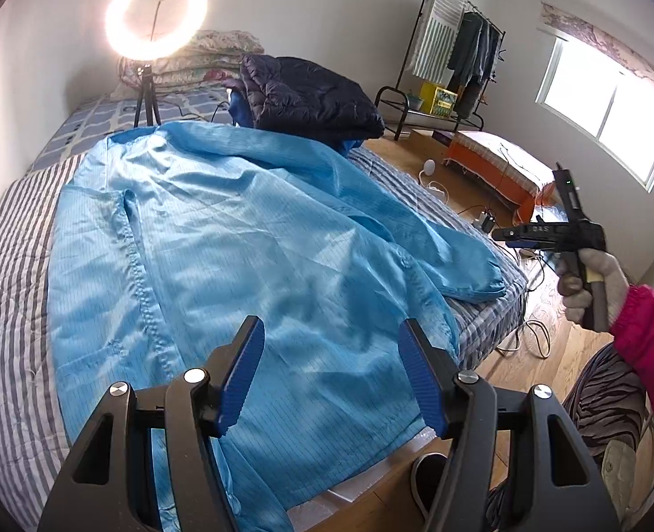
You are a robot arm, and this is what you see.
Is it the case that the spot at pixel (522, 157) is closer to the camera than the spot at pixel (464, 358)? (yes/no) -> no
The spot at pixel (254, 449) is less than 400 mm from camera, true? (yes/no) -> yes
Find the distance between the light-blue garment at pixel (221, 257) and the spot at pixel (254, 449). Use a full sentence. -> A string stretched from the light-blue garment at pixel (221, 257) to the spot at pixel (254, 449) would measure 220 mm.
Give the 3D distance separating the spot at pixel (464, 358) and the spot at pixel (522, 157). Use a full sentence. -> The spot at pixel (522, 157) lies at a distance from the spot at pixel (464, 358) of about 1973 mm.
Could you estimate how far the light-blue garment at pixel (221, 257) is from the camera? Use a full sentence. -> The camera sees the light-blue garment at pixel (221, 257) at a depth of 316 mm.
Is the spot at pixel (469, 306) nearer to the camera than the spot at pixel (562, 287), or the other way round? Use a full sentence. -> Of the spot at pixel (562, 287) and the spot at pixel (469, 306), the camera is closer to the spot at pixel (562, 287).
How far is the spot at pixel (308, 254) from where the picture was taken? Use a full sentence. -> The depth of the spot at pixel (308, 254) is 330 mm.
